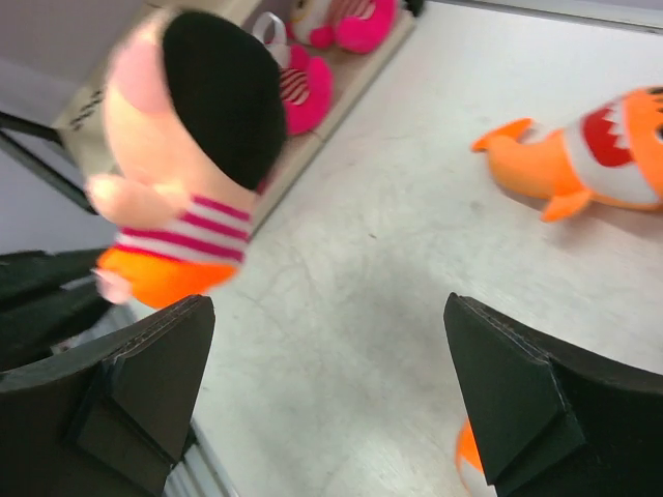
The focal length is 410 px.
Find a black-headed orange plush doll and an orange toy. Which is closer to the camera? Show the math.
Black-headed orange plush doll: at (194, 119), depth ≈ 19.2 cm
Orange toy: at (604, 159), depth ≈ 33.7 cm
Compare the depths: 19.2 < 33.7
Closer to the camera: black-headed orange plush doll
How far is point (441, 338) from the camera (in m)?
0.430
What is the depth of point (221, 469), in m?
0.505
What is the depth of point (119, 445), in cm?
8.7
